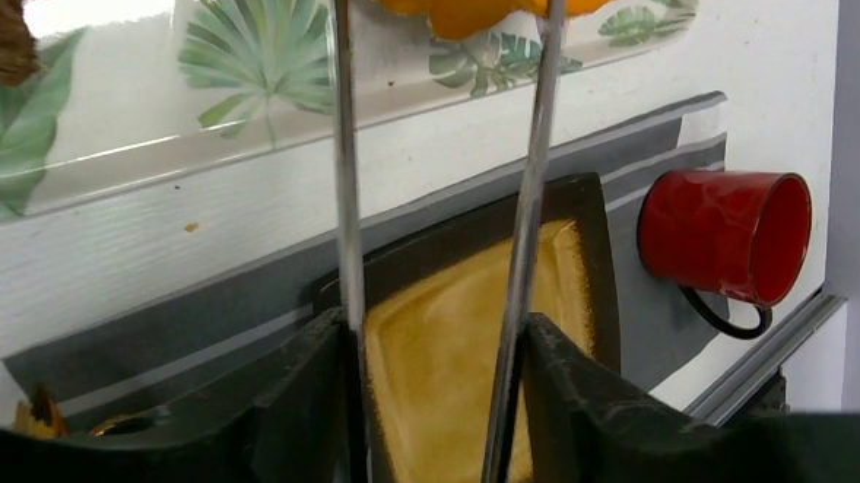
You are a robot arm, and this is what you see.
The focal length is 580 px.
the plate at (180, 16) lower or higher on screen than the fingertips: higher
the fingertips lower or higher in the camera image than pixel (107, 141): lower
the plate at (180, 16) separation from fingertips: 6.0 inches
